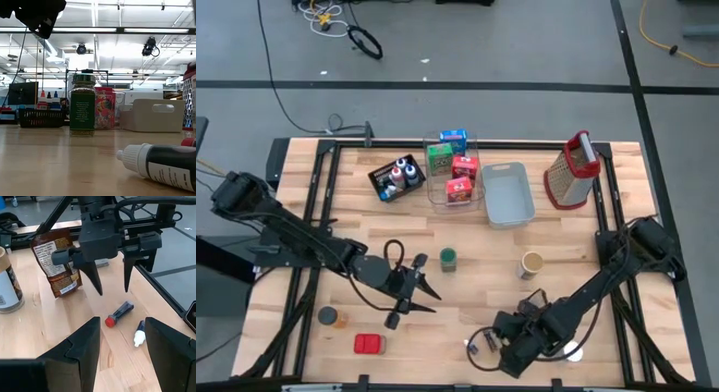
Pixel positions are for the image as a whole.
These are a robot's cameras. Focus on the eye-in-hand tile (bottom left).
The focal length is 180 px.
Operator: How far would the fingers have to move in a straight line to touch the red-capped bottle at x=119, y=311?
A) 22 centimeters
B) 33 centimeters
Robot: A
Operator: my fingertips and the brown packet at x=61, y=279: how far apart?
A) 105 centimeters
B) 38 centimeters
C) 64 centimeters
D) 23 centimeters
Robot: D
